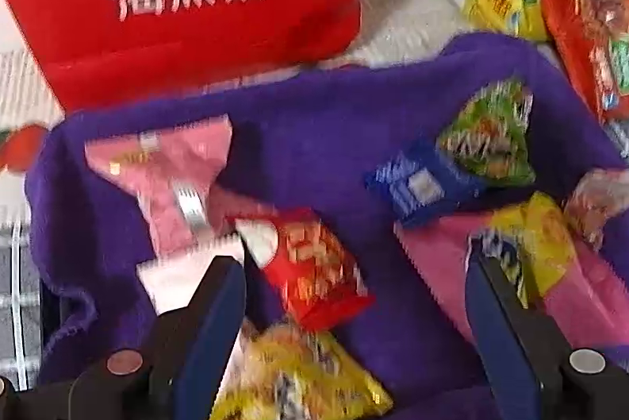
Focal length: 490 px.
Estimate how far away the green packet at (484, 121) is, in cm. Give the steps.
True size ≈ 5.7 cm
Opposite edges: (483, 87), (487, 181)
Size in pixels = √((487 − 483)² + (181 − 87)²) = 94 px
Distance = focal length × true size ÷ size in pixels = 490 × 5.7 ÷ 94 = 29.7 cm
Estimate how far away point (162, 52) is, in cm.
29.5
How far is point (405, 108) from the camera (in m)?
0.319
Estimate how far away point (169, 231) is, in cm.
21.9
